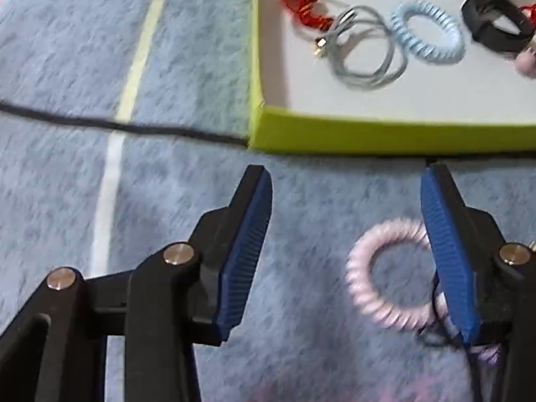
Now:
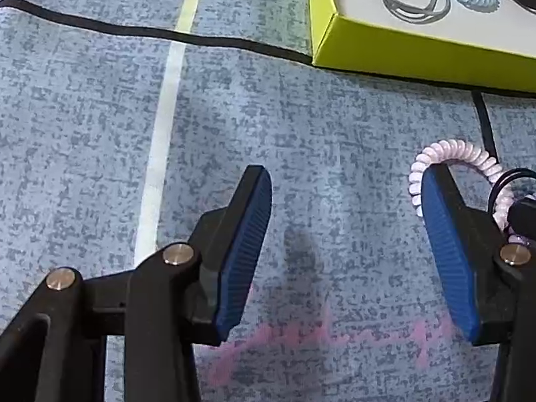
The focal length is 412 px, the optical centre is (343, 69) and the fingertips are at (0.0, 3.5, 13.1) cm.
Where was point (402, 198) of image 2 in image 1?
[340, 284]
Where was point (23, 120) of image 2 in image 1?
out of view
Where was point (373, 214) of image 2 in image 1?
[308, 301]
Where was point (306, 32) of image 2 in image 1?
[246, 112]
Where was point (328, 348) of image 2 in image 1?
out of view
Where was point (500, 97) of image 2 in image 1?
[459, 162]
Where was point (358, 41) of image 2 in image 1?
[293, 126]
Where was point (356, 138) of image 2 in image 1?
[292, 225]
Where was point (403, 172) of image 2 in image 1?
[342, 257]
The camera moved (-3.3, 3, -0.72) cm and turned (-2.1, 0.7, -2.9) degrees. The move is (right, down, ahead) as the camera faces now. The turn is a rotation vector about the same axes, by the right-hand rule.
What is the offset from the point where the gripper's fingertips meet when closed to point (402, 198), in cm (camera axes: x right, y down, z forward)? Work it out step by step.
In image 1: (340, 284)
Lens distortion: large, but it mostly cancels out here
Corrected for the turn = (340, 284) rotated by (2.1, -0.7, 2.9) degrees = (325, 265)
Disparity in x = 325 - 402 = -77 px
Pixels from centre = 325 - 343 = -18 px
Depth = (focal length · move right - pixels from centre · move ahead) / disparity = (412 · (-3.3) - (-18) · (-0.72)) / (-77) = (-1359.6 - 12.96) / (-77) = -1372.56 / (-77) = 17.8 cm
Right of the camera ≈ 2.7 cm
Down from the camera ≈ 5.8 cm
From the fingertips = (right, down, depth) - fingertips = (2.7, 5.8, 17.8) - (0.0, 3.5, 13.1) = (2.7, 2.3, 4.7) cm
If I closed now, would that point be between the fingertips? no
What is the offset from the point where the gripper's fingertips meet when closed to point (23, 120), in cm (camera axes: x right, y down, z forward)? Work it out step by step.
In image 1: out of view, so can't triangulate
Depth by eye ≈ 12.4 cm
Right of the camera ≈ -12.5 cm
Down from the camera ≈ 2.0 cm
From the fingertips = (right, down, depth) - fingertips = (-12.5, 2.0, 12.4) - (0.0, 3.5, 13.1) = (-12.5, -1.5, -0.7) cm
If I closed now, would that point be between the fingertips? no
